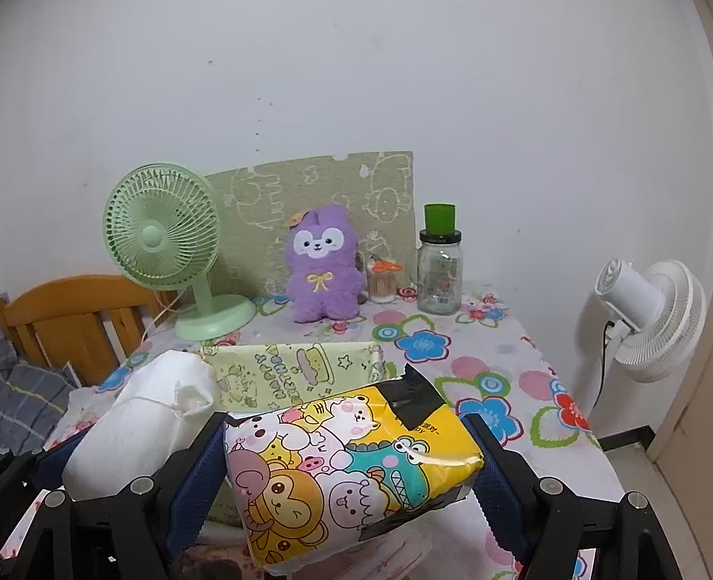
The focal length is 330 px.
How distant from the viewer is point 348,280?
57.8cm

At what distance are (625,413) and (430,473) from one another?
1.295 meters

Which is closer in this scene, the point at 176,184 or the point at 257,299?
the point at 176,184

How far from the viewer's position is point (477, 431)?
0.308ft

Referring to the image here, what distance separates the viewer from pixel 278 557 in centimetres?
6.2

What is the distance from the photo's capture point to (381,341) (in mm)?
504

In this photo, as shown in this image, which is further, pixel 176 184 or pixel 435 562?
pixel 176 184

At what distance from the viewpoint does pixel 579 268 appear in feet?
2.207

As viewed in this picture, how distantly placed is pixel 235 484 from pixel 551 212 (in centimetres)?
76.0

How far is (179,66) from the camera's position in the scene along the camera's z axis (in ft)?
1.728

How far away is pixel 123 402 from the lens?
0.393 ft

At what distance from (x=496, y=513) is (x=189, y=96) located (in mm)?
786

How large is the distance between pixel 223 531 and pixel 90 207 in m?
0.832

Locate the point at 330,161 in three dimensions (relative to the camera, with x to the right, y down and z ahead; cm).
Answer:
(-4.8, -25.4, 62.0)

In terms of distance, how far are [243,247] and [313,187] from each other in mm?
197

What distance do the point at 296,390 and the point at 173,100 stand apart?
0.662m

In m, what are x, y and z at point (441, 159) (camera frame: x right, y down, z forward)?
(0.167, -0.262, 0.611)

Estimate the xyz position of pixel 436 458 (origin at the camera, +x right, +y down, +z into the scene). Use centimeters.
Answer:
(2.3, 4.7, 8.3)

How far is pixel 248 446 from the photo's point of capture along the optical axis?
0.291ft

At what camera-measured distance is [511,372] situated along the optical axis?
401 millimetres

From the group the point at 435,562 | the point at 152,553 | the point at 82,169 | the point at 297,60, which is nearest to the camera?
the point at 152,553

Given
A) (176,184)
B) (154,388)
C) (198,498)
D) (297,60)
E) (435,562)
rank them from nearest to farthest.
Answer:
1. (198,498)
2. (154,388)
3. (435,562)
4. (176,184)
5. (297,60)

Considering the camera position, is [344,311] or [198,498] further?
[344,311]
